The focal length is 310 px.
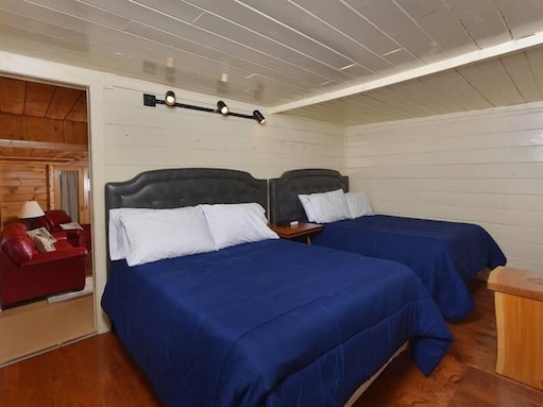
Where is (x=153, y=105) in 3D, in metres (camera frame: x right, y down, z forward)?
(-1.04, -0.87, 2.83)

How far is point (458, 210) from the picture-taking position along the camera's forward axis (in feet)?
12.3

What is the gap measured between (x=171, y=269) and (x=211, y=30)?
147 centimetres

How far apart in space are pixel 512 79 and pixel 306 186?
7.91 ft

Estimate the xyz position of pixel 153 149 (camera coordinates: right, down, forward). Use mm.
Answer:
(-1060, -490, 2871)

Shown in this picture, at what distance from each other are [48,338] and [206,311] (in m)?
1.99

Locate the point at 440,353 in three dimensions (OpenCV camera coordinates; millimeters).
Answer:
(1069, 946, 1909)

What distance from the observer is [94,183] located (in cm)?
258

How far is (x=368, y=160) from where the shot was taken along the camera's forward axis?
4618mm

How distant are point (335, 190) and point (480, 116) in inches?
77.7

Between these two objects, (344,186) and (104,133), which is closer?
(104,133)

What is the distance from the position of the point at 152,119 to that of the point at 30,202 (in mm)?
4073

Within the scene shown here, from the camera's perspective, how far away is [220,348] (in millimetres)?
1199

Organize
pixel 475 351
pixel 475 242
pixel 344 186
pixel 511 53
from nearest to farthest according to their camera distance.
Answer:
pixel 511 53, pixel 475 351, pixel 475 242, pixel 344 186

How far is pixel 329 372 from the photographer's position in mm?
1285

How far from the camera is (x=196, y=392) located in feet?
4.24

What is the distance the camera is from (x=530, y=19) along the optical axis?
61.6 inches

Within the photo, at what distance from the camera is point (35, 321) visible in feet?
9.50

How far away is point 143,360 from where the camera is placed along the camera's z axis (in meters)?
1.71

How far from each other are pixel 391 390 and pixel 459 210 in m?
2.69

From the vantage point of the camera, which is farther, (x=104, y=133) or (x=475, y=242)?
(x=475, y=242)

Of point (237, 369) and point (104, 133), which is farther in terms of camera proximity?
point (104, 133)

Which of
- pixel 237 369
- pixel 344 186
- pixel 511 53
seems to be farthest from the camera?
pixel 344 186
